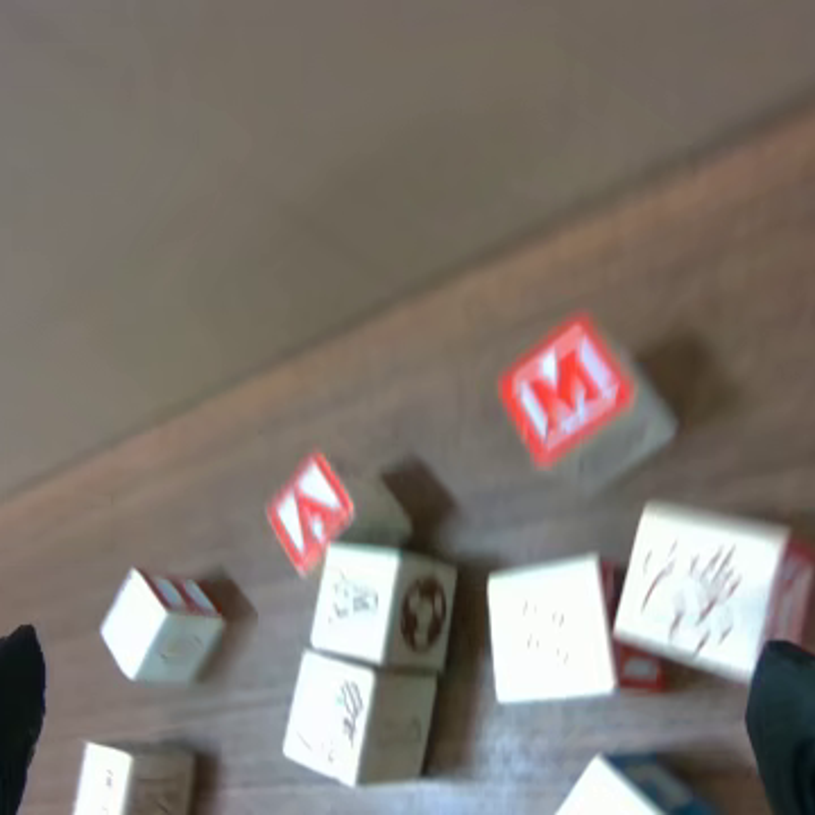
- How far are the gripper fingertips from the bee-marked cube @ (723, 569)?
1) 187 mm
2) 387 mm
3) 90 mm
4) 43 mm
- 3) 90 mm
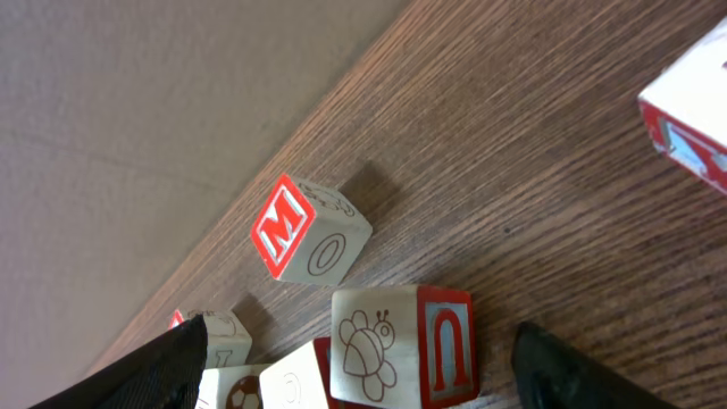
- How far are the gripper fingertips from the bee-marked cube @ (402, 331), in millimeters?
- 12 mm
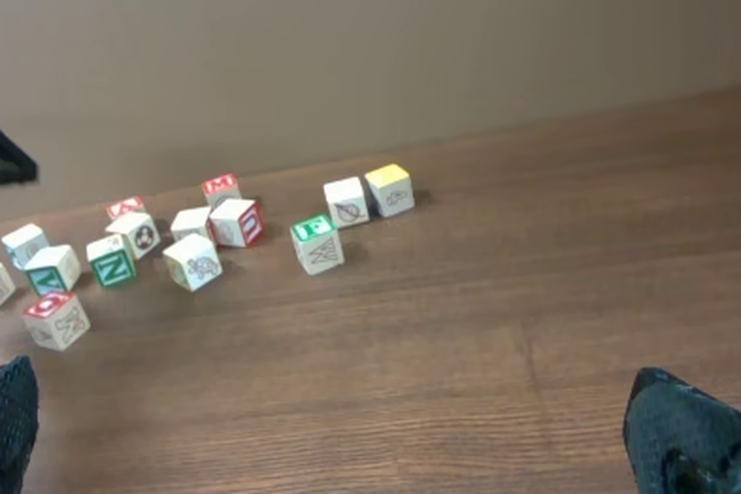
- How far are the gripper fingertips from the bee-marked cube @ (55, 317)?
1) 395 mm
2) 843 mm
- 1) 395 mm
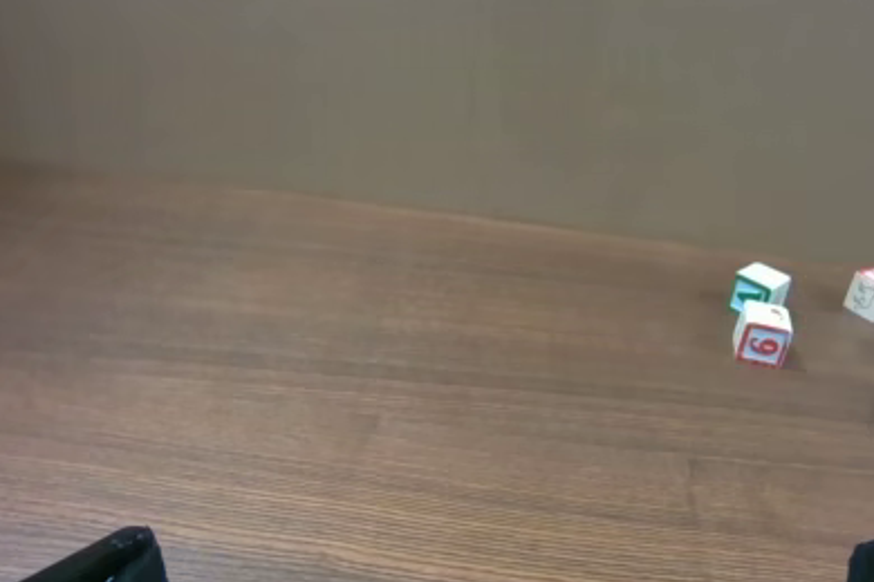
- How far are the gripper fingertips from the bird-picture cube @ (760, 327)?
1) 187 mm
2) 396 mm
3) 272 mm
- 2) 396 mm
